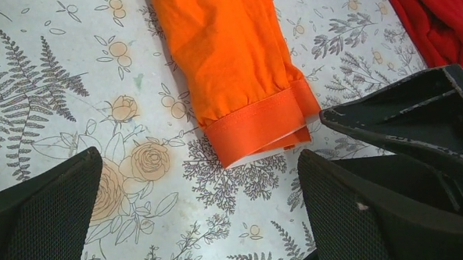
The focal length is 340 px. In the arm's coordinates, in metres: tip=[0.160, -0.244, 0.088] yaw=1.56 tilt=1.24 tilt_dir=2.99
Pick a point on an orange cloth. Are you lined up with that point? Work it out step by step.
Orange cloth: at (253, 101)
Where the gripper would land if it went straight down: (153, 180)
Offset right in the image: about 0.060 m
Offset up in the image: about 0.055 m
Image right, in the arm's axes = (cos(yaw), sin(yaw)) = (cos(1.56), sin(1.56)) = (0.011, 1.000)
Image up, in the arm's axes = (-sin(yaw), cos(yaw)) = (-1.000, 0.011)
Move = offset right * image right + offset up * image up = 0.060 * (0.011, 1.000) + 0.055 * (-1.000, 0.011) = (-0.054, 0.061) m
Goal = tip + move = (0.160, -0.244) + (-0.054, 0.061) = (0.106, -0.183) m
Distance to move = sqrt((-0.054)^2 + 0.061^2) = 0.081 m
Lined up (within 0.02 m)? 0.081 >= 0.02, so no
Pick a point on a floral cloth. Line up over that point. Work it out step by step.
Floral cloth: at (200, 232)
Where the gripper would land if it went straight down: (153, 180)
Offset right in the image: about 0.034 m
Offset up in the image: about -0.033 m
Image right, in the arm's axes = (cos(yaw), sin(yaw)) = (cos(1.56), sin(1.56)) = (0.011, 1.000)
Image up, in the arm's axes = (-sin(yaw), cos(yaw)) = (-1.000, 0.011)
Move = offset right * image right + offset up * image up = 0.034 * (0.011, 1.000) + (-0.033) * (-1.000, 0.011) = (0.033, 0.034) m
Goal = tip + move = (0.160, -0.244) + (0.033, 0.034) = (0.193, -0.210) m
Distance to move = sqrt(0.033^2 + 0.034^2) = 0.047 m
Lined up already (within 0.02 m)? 0.047 >= 0.02, so no
